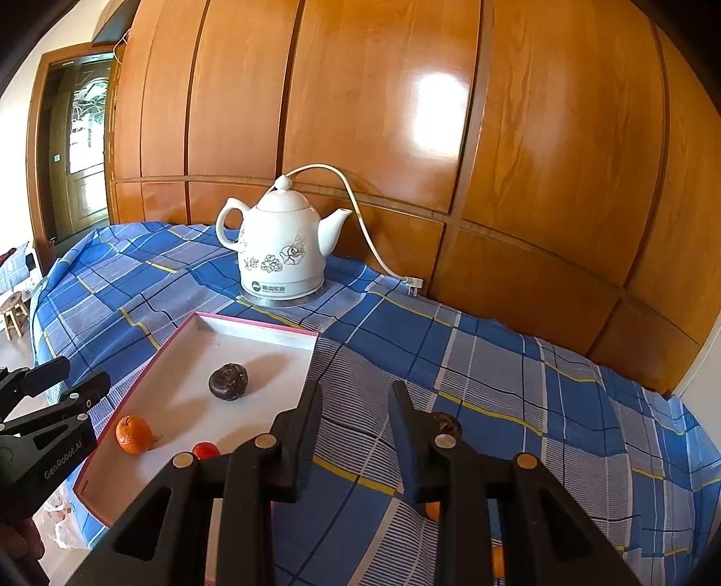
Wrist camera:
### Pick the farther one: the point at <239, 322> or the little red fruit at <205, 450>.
the point at <239, 322>

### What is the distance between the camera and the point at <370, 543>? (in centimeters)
17.2 centimeters

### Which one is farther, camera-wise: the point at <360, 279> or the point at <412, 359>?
the point at <360, 279>

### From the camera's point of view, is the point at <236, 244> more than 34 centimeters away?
yes

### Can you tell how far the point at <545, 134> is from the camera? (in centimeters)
29.9 centimeters

